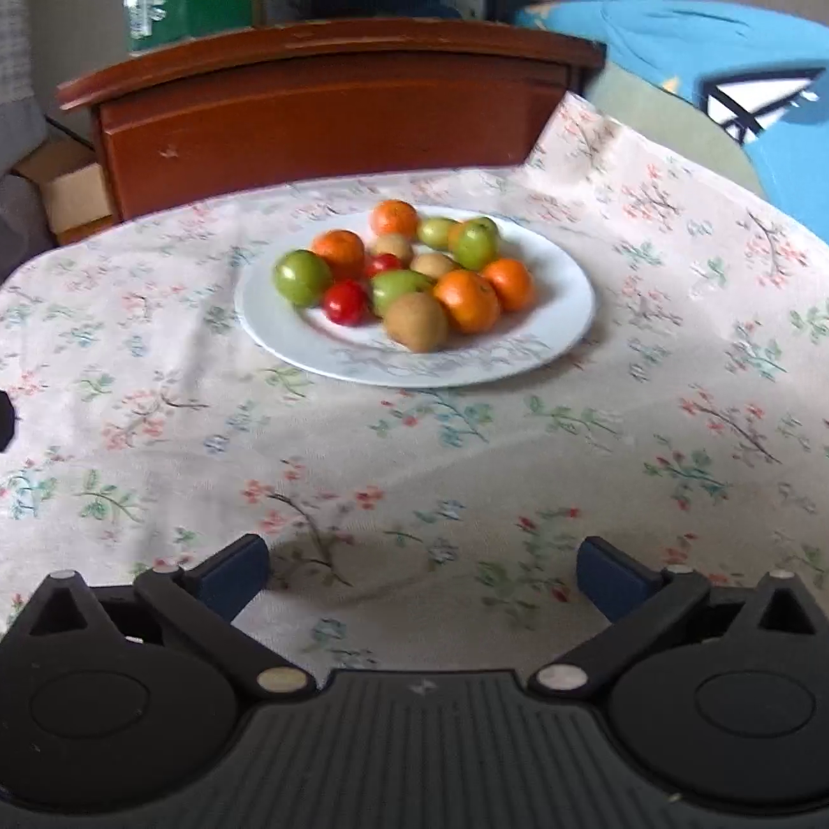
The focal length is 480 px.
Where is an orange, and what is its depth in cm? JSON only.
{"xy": [465, 294], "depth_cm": 21.8}
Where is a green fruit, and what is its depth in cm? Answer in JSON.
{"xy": [301, 275], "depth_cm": 23.3}
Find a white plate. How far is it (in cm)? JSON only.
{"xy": [525, 340], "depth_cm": 22.4}
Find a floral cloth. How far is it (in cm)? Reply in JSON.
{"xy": [741, 418], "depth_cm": 20.3}
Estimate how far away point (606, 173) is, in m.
0.350
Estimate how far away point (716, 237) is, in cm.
25.6
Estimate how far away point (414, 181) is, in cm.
39.8
